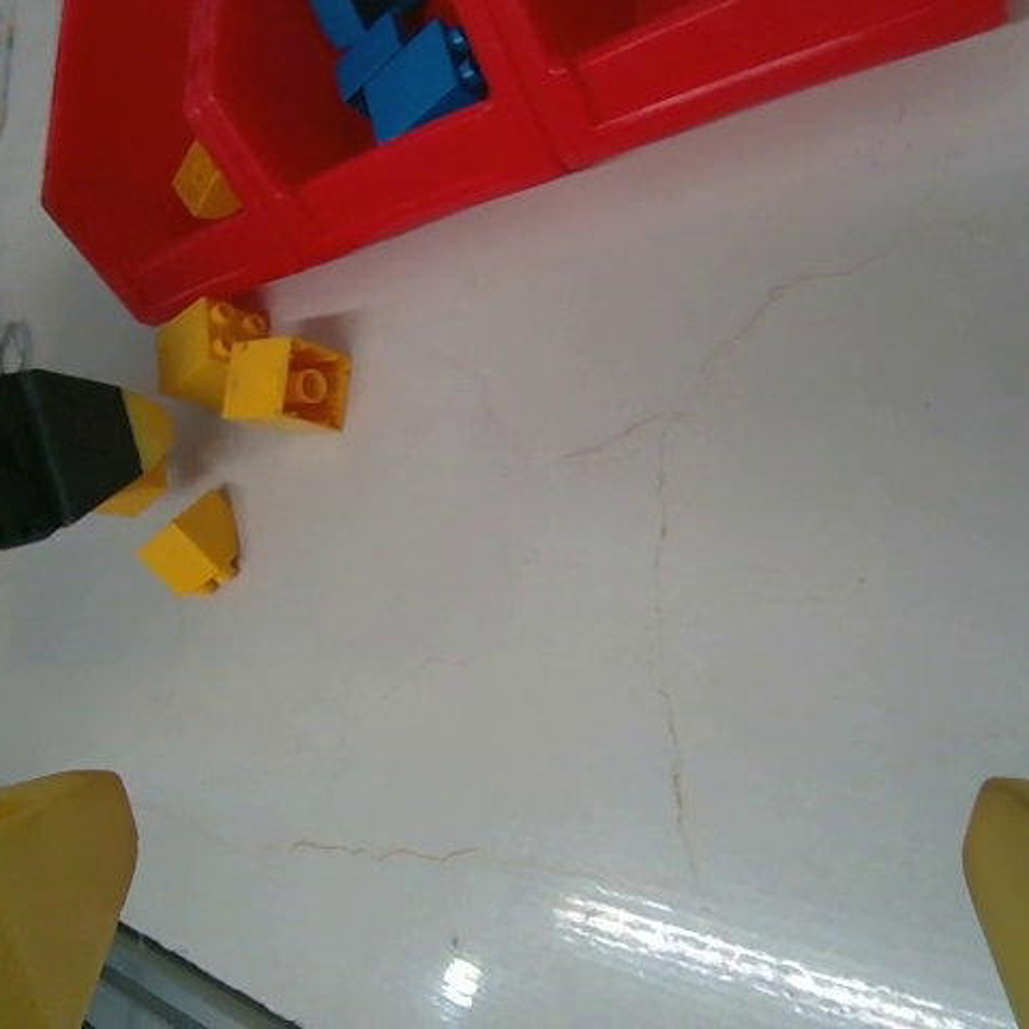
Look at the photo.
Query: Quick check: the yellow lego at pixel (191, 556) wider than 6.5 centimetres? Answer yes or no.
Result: no
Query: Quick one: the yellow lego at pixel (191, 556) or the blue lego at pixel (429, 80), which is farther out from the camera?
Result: yellow lego
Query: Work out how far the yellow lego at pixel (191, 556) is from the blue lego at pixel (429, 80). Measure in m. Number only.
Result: 0.213
